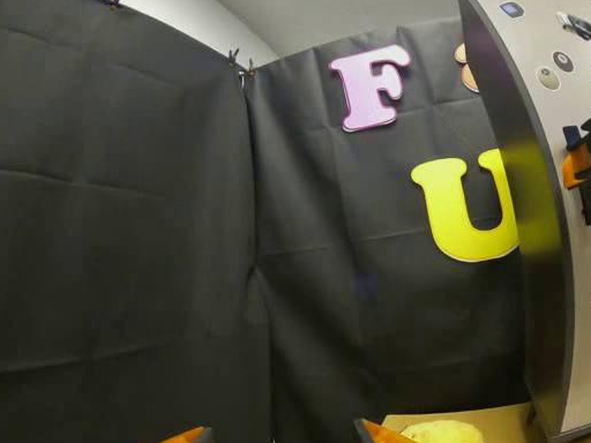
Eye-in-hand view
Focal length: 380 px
Prompt: What's the distance to the spot at pixel 511,152 from the camera position (centimeters)?
Response: 64.3 cm.

Prompt: In this picture, how far from the camera is the spot at pixel 328,388 (centimeters)?
Response: 109.5 cm.

Prompt: Estimate the camera's range to the spot at pixel 262,234. (in centimeters)
Response: 131.8 cm.

Prompt: What's the depth to the spot at pixel 537,199 (centimeters)?
Response: 52.4 cm.

